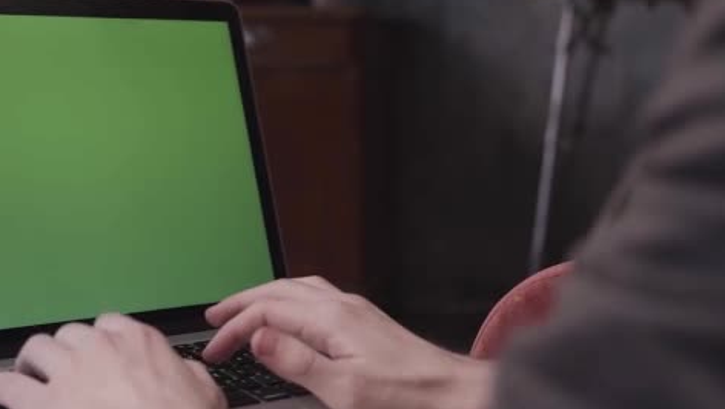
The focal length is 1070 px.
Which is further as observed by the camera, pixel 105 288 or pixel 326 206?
pixel 326 206

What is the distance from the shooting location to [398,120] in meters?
3.04

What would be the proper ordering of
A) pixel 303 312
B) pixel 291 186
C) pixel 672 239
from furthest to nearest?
pixel 291 186, pixel 303 312, pixel 672 239

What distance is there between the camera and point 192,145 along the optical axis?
0.92 metres

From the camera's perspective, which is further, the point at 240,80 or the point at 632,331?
the point at 240,80

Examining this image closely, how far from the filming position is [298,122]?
104 inches

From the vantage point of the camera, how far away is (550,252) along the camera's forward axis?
2.92 m

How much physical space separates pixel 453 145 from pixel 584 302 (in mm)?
2750

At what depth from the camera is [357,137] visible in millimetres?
2704

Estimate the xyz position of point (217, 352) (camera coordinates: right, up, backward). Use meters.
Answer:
(-0.10, -0.10, -0.73)

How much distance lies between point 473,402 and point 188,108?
1.26 ft

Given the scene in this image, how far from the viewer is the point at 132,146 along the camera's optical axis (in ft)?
2.89

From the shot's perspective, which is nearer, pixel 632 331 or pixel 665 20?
pixel 632 331

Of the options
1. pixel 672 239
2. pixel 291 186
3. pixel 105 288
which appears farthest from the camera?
pixel 291 186

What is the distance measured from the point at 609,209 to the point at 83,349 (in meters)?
0.38

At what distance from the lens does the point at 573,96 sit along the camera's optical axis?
280 centimetres

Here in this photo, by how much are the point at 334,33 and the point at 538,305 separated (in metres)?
1.81

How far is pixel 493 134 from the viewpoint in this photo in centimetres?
298

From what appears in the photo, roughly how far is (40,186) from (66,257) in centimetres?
6

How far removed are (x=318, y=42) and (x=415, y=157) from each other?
0.58 metres

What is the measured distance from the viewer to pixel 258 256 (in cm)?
94

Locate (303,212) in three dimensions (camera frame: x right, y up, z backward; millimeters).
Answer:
(-147, -21, -2660)

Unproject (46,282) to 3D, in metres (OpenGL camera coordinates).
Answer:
(-0.24, -0.06, -0.81)
